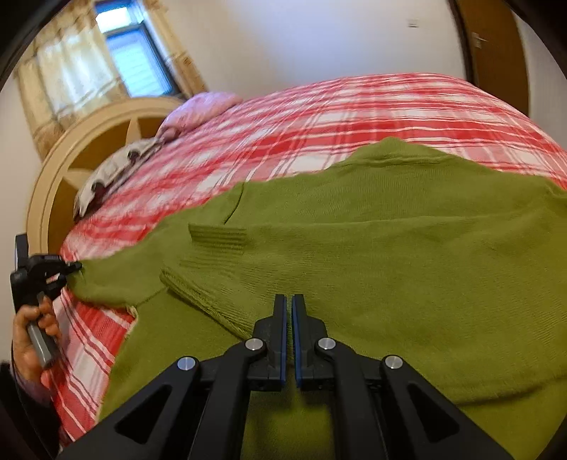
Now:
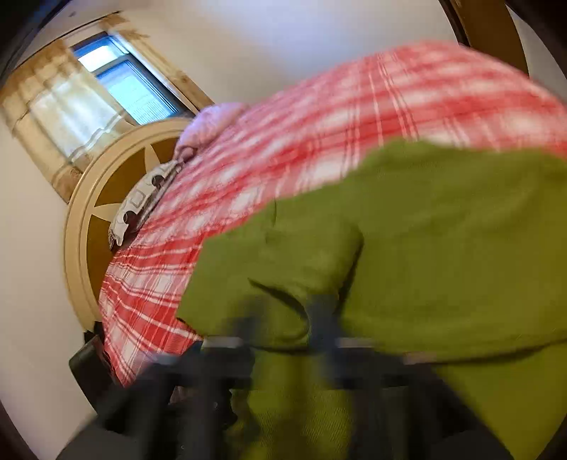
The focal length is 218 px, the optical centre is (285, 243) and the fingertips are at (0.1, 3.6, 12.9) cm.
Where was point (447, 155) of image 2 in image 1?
[449, 164]
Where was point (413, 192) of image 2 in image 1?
[407, 193]
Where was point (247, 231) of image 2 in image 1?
[204, 213]
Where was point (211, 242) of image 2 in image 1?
[163, 222]
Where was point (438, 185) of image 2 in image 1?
[436, 191]
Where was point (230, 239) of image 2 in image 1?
[182, 221]
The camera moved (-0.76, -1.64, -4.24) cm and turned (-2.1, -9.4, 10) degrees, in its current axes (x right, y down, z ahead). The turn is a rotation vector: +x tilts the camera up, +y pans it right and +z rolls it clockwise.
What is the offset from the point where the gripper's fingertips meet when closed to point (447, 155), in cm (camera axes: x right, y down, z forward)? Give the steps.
In image 1: (449, 164)
Lens distortion: too large to triangulate
Depth by eye ≈ 17.1 cm
Right of the camera ≈ 17.3 cm
Down from the camera ≈ -9.5 cm
Offset = (right, down, depth) - fingertips = (17.3, -9.5, 17.1) - (0.1, 3.6, 12.9) = (17.2, -13.1, 4.2) cm
Between the fingers? no
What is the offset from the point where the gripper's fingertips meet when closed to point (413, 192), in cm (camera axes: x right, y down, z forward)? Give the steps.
In image 1: (407, 193)
Lens distortion: significant, but it mostly cancels in the depth
Corrected for the turn = (407, 193) rotated by (2.1, 9.4, -10) degrees = (448, 152)
Parallax in y = 152 - 192 = -40 px
Pixels from centre = 152 - 243 = -91 px
Depth = (focal length · move down - pixels from centre · move ahead) / parallax = (218 · (-1.64) - (-91) · (-4.24)) / (-40) = (-357.52 - 385.84) / (-40) = -743.36 / (-40) = 18.6 cm
Right of the camera ≈ 12.6 cm
Down from the camera ≈ -5.1 cm
Offset = (right, down, depth) - fingertips = (12.6, -5.1, 18.6) - (0.1, 3.6, 12.9) = (12.5, -8.7, 5.7) cm
Between the fingers? no
